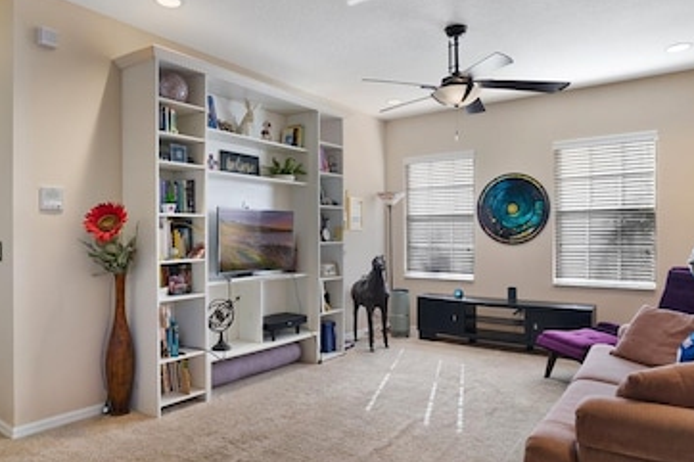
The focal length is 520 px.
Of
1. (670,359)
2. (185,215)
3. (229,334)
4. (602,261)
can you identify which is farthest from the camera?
(602,261)

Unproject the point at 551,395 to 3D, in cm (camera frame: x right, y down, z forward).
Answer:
(159, 130, 408)

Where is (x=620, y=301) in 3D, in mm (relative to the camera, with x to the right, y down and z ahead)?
(2825, 746, 5452)

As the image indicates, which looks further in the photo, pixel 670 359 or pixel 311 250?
pixel 311 250

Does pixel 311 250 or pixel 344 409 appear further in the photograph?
pixel 311 250

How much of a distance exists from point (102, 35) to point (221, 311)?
7.47 ft

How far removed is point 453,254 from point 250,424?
3875 millimetres

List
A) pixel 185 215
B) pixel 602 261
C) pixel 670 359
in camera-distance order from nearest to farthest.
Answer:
1. pixel 670 359
2. pixel 185 215
3. pixel 602 261

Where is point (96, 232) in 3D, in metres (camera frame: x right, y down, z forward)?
(-1.69, 0.02, 3.44)

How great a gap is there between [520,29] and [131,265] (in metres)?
3.44

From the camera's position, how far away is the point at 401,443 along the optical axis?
10.3ft

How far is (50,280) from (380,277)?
3.22 meters

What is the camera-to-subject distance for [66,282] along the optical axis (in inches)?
137

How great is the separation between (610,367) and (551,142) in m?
3.28

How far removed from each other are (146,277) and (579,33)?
150 inches

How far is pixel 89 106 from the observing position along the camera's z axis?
3.65 m

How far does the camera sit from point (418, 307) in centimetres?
628

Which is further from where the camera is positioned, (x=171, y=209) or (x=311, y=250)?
(x=311, y=250)

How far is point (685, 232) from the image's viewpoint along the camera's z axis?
5160 mm

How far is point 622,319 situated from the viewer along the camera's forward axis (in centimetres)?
545

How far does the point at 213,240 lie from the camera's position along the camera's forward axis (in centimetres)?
441

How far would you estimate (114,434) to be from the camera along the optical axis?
10.7ft

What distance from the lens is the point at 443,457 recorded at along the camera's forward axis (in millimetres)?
2953
